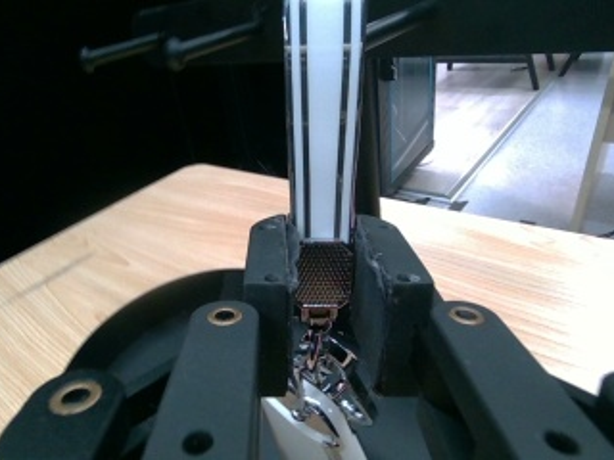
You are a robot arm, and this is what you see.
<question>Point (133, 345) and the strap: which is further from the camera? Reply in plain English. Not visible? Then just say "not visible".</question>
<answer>Between point (133, 345) and the strap, the greater distance from the camera belongs to point (133, 345).</answer>
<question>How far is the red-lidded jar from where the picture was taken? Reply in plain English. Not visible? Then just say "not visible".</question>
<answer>not visible</answer>
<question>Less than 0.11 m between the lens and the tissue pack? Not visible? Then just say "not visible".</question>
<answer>not visible</answer>
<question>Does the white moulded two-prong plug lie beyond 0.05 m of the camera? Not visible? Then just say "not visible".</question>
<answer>not visible</answer>
